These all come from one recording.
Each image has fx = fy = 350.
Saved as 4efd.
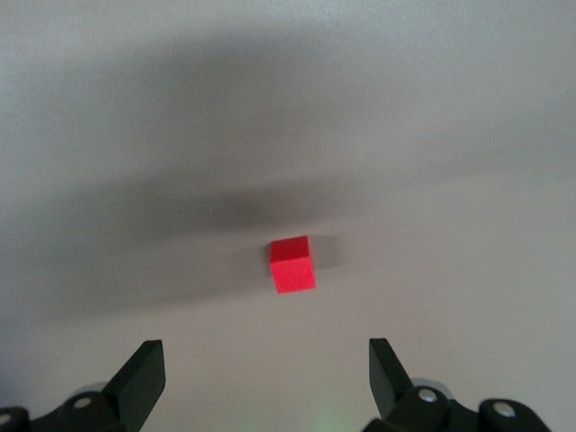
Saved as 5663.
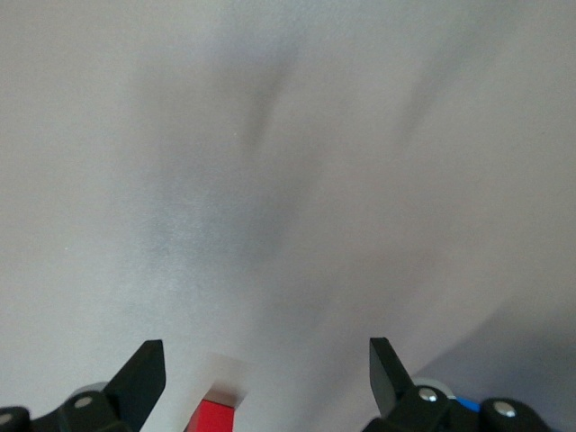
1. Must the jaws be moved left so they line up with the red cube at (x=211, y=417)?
Yes
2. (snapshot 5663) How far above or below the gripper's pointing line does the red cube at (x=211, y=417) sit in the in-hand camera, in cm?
Down: 14.5 cm
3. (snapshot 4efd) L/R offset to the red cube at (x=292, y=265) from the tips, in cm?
Right: 1.5 cm
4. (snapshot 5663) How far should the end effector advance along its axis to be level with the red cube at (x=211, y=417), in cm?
Approximately 14.4 cm
